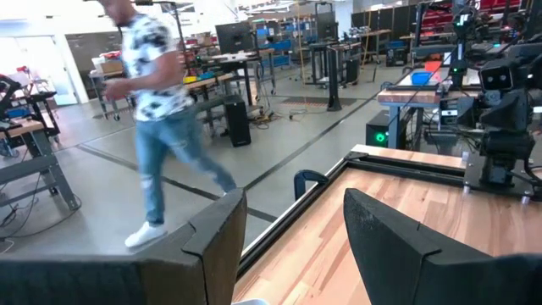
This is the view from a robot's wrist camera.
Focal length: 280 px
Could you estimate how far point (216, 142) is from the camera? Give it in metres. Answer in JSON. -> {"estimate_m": 3.886}
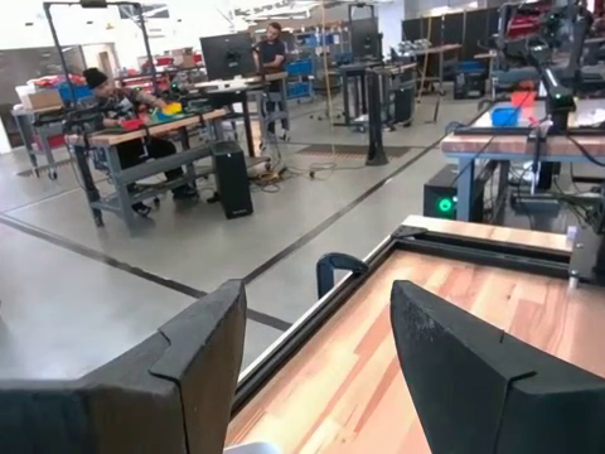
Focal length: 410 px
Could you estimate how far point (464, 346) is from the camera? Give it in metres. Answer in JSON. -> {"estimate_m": 0.072}
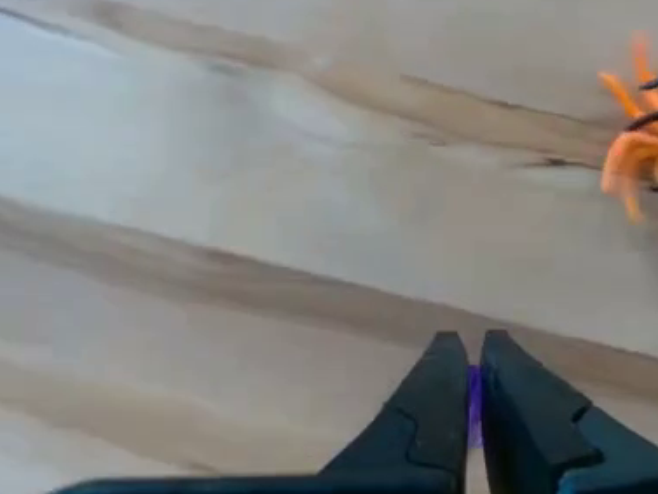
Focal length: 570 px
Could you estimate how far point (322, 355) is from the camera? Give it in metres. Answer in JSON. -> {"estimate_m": 0.136}
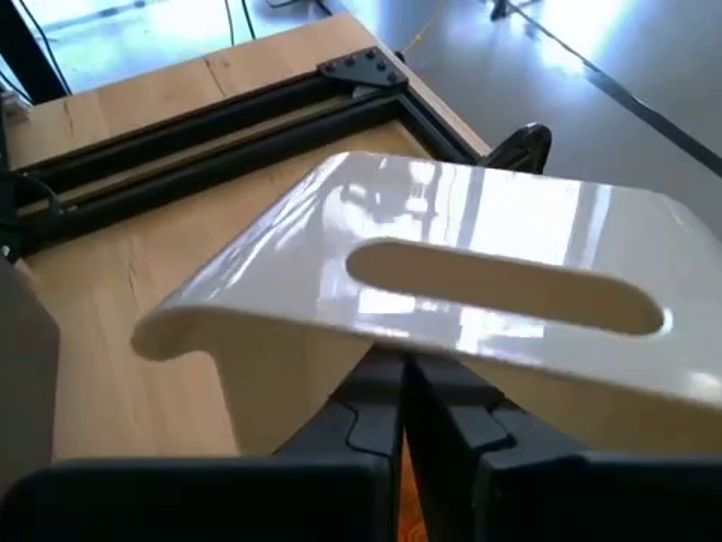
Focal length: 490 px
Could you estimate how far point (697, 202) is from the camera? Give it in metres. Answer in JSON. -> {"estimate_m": 1.528}
